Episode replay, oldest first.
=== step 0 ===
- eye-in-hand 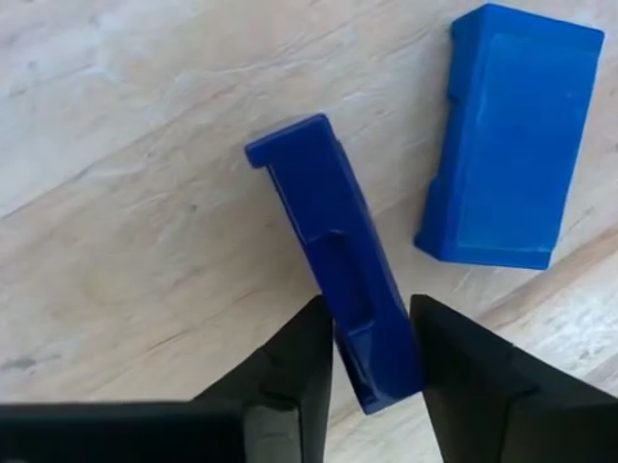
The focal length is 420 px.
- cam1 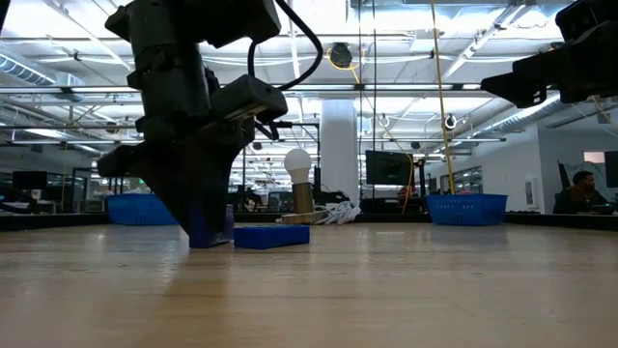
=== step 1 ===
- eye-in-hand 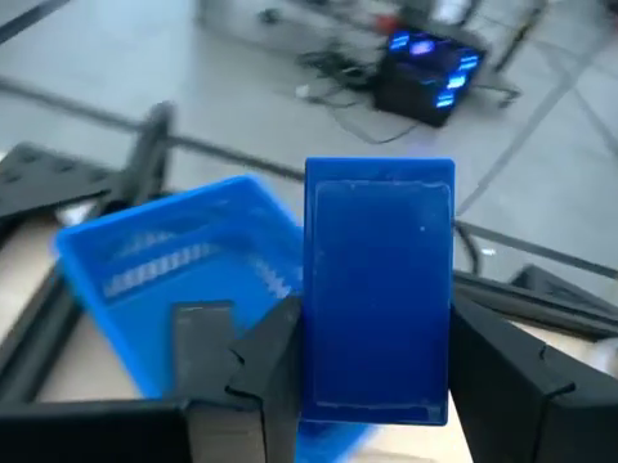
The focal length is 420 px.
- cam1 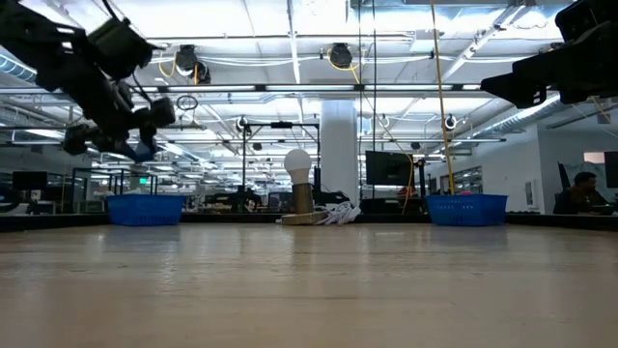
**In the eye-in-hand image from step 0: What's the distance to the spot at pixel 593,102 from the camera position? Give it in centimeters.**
12.0 cm

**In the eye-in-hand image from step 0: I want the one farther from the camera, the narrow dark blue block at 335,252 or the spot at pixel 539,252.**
the spot at pixel 539,252

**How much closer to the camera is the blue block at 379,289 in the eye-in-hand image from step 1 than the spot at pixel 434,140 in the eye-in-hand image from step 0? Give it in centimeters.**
2.1 cm

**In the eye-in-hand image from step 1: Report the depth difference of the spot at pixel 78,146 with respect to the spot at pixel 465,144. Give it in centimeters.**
-72.6 cm

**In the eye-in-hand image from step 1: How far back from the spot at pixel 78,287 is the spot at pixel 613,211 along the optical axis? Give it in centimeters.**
206.2 cm

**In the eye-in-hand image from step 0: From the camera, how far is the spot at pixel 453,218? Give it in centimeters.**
10.3 cm

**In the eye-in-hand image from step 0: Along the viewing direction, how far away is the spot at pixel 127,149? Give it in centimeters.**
9.9 cm

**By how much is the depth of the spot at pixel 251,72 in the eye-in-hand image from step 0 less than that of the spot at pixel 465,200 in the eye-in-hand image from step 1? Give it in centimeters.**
176.4 cm

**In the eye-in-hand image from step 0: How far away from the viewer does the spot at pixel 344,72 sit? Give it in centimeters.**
10.4 cm

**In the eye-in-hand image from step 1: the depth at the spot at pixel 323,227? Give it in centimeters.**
9.4 cm

